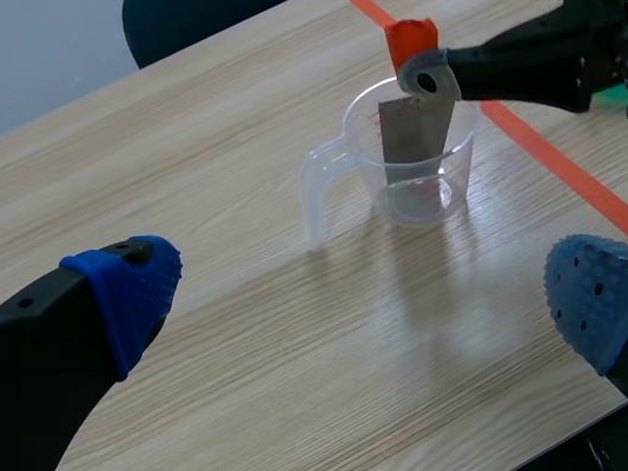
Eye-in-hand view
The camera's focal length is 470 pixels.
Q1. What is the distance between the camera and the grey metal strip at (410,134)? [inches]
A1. 11 inches

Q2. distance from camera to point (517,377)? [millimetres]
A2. 277 millimetres

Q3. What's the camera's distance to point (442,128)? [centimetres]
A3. 29 centimetres

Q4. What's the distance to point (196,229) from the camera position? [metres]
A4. 0.42 metres

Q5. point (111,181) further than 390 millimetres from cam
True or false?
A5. True

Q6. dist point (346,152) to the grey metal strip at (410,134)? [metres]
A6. 0.05 metres

